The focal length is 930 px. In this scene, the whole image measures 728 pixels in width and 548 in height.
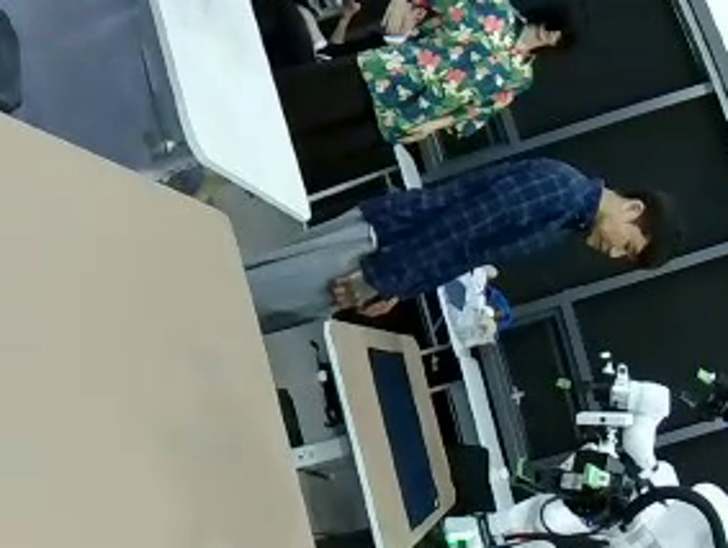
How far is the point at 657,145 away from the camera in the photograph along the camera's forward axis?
4011 millimetres

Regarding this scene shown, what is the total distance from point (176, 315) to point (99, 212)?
6.76 inches

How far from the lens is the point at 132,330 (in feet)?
3.031

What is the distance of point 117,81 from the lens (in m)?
3.217

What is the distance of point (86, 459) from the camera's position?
762 mm

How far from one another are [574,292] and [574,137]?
2.682 ft

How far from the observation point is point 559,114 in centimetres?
410.1

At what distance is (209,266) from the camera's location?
120.6 cm

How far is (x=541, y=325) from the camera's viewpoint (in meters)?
4.766

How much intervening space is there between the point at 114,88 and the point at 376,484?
5.786ft

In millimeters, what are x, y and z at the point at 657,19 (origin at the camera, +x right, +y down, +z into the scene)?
(1350, -1143, 4001)

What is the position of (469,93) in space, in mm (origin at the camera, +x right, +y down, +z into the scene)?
(384, -635, 3268)

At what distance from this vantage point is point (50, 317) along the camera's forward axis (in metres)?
0.775

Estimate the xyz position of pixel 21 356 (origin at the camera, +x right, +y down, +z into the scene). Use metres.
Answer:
(-0.274, 0.065, 0.715)

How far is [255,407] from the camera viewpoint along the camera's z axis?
1.208 m

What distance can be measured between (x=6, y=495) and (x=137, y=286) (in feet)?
1.190
